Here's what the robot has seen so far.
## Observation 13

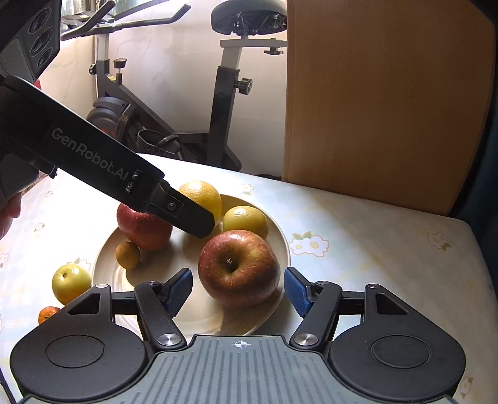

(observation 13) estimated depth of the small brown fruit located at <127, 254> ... 211 mm
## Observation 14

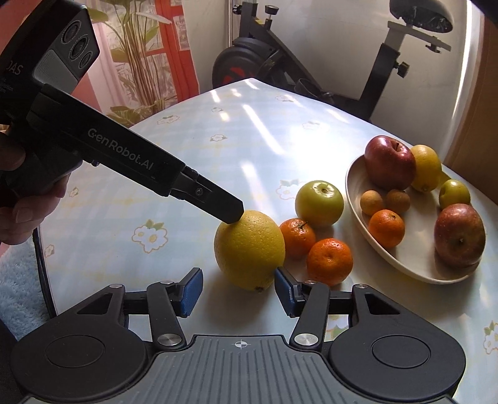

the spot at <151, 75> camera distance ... 655 mm
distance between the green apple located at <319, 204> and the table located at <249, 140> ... 184 mm
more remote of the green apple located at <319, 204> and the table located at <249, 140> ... The table
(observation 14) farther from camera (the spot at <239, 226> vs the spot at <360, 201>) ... The spot at <360, 201>
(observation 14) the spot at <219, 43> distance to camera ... 1057 mm
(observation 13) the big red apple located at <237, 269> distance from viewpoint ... 142 mm
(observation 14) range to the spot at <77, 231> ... 253 mm
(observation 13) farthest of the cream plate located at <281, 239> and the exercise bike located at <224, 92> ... The exercise bike
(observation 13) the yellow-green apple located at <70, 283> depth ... 170 mm
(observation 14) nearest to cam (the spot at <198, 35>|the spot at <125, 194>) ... The spot at <125, 194>
